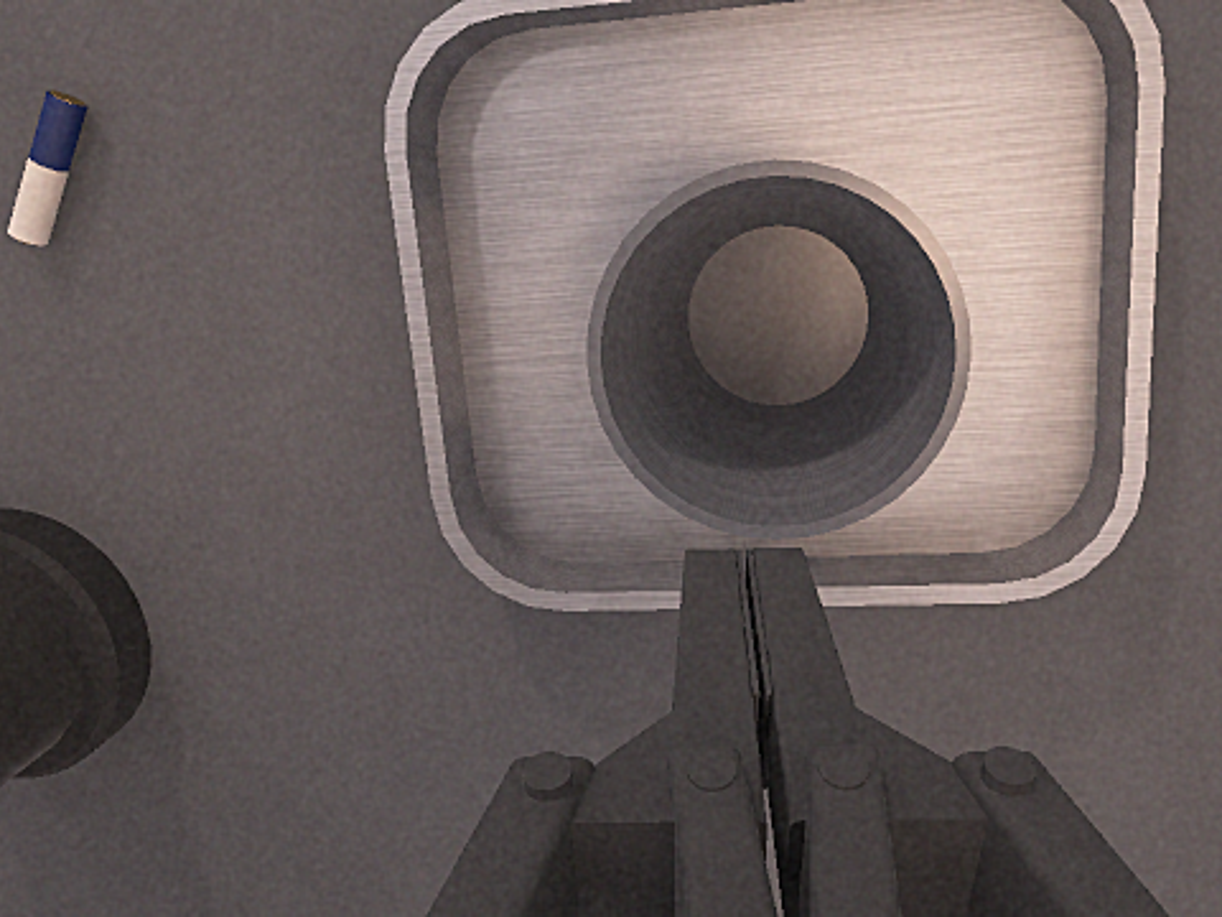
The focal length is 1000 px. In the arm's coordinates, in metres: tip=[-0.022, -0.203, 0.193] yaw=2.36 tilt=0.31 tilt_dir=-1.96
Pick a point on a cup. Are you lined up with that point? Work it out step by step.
Cup: pixel (780, 350)
Where the gripper would land: (765, 379)
Gap right in the image ≈ 0.004 m
Gap up in the image ≈ 0.008 m
Image right, in the arm's axes = (cos(yaw), sin(yaw)) = (cos(2.36), sin(2.36)) = (-0.710, 0.704)
Image up, in the arm's axes = (-sin(yaw), cos(yaw)) = (-0.704, -0.710)
Move = gap right * image right + gap up * image up = 0.004 * (-0.710, 0.704) + 0.008 * (-0.704, -0.710) = (-0.008, -0.003) m
New position = tip + move = (-0.022, -0.203) + (-0.008, -0.003) = (-0.030, -0.206) m
Length of the move = sqrt((-0.008)^2 + (-0.003)^2) = 0.009 m
Lined up (within 0.02 m)? 0.009 < 0.02, so yes
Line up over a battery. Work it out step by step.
Battery: pixel (47, 169)
Where the gripper would land: (765, 379)
Gap right in the image ≈ -0.206 m
Gap up in the image ≈ 0.060 m
Image right, in the arm's axes = (cos(yaw), sin(yaw)) = (cos(2.36), sin(2.36)) = (-0.710, 0.704)
Image up, in the arm's axes = (-sin(yaw), cos(yaw)) = (-0.704, -0.710)
Move = gap right * image right + gap up * image up = -0.206 * (-0.710, 0.704) + 0.060 * (-0.704, -0.710) = (0.104, -0.188) m
New position = tip + move = (-0.022, -0.203) + (0.104, -0.188) = (0.082, -0.391) m
Length of the move = sqrt(0.104^2 + (-0.188)^2) = 0.215 m
Already lined up (within 0.02 m)? 0.215 >= 0.02, so no
